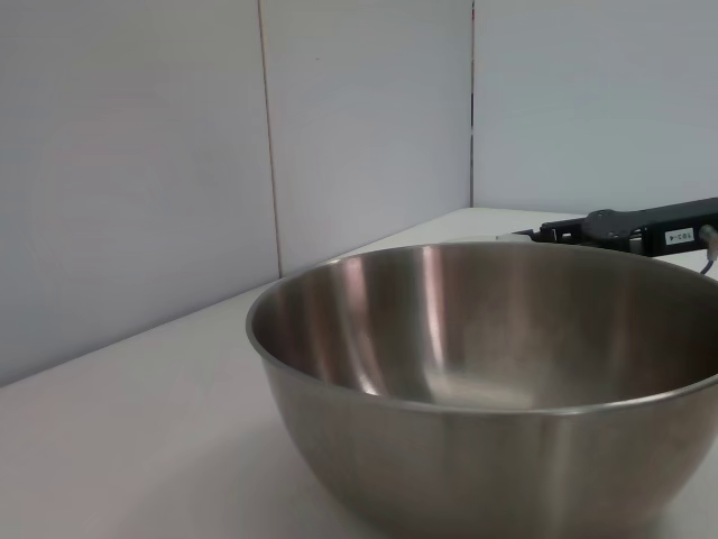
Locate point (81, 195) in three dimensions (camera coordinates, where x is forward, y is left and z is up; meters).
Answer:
(0.504, 0.197, 0.056)

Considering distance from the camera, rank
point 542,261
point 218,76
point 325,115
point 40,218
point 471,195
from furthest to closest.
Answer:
1. point 471,195
2. point 325,115
3. point 218,76
4. point 40,218
5. point 542,261

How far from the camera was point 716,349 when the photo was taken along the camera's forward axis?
0.299 m

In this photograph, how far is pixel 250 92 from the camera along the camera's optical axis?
2.027 ft

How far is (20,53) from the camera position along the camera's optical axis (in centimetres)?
45.4

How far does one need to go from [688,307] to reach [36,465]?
0.344 metres

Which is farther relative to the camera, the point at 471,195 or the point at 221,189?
the point at 471,195

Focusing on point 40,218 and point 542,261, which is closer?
point 542,261

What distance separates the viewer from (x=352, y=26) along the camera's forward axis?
71.8 cm

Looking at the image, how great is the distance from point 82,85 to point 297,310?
257 mm

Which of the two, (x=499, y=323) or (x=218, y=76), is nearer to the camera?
(x=499, y=323)

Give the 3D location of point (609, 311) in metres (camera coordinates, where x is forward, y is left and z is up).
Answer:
(0.372, -0.140, -0.021)

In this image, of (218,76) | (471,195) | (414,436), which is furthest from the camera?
(471,195)

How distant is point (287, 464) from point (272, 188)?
1.160 ft

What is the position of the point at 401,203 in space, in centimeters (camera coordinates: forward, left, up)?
(84.1, -6.1, 8.5)

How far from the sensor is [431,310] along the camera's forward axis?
0.416m

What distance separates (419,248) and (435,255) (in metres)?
0.011

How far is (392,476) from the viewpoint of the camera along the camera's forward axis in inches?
9.41

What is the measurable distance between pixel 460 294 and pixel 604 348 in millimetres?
87

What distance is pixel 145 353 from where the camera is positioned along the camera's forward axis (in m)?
0.515

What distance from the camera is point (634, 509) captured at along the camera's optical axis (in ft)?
0.792

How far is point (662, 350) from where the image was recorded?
338 millimetres

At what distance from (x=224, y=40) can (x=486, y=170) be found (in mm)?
486
